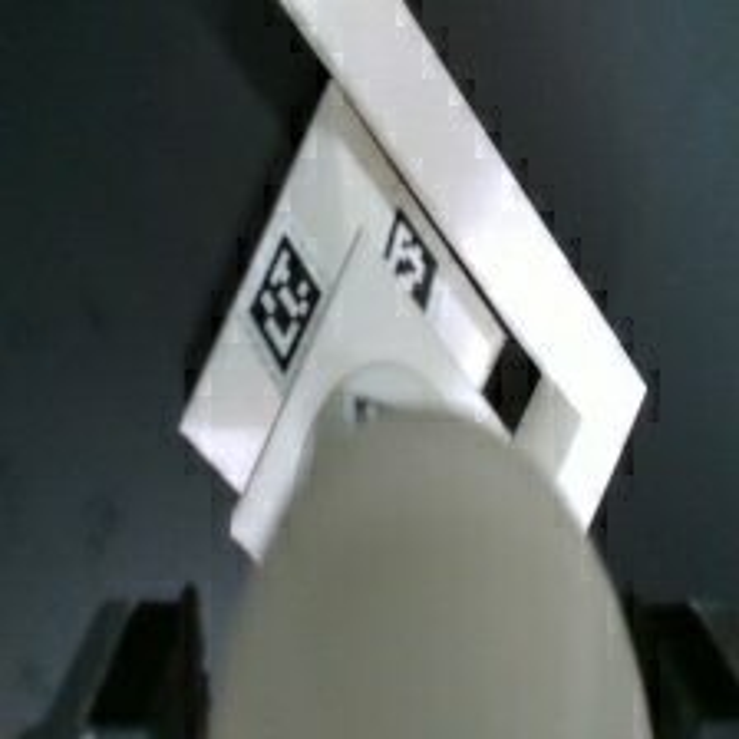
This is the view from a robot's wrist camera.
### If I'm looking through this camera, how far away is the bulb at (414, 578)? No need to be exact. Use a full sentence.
As far as I can tell, the bulb at (414, 578) is 7 cm from the camera.

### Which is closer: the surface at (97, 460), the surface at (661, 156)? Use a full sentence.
The surface at (97, 460) and the surface at (661, 156) differ in depth, and the closer of them is the surface at (97, 460).

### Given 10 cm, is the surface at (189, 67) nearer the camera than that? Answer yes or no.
No.

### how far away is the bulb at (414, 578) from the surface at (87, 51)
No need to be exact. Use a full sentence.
Measured in 3D, the distance from the surface at (87, 51) to the bulb at (414, 578) is 15 cm.

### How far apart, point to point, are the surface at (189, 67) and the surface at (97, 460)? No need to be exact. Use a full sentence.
The real-world distance between the surface at (189, 67) and the surface at (97, 460) is approximately 9 cm.

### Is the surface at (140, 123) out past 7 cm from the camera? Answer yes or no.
Yes.

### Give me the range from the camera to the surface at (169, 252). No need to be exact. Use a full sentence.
The camera is separated from the surface at (169, 252) by 18 cm.

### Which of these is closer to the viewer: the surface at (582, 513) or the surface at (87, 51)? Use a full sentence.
Between the surface at (582, 513) and the surface at (87, 51), the one closer to the camera is the surface at (87, 51).

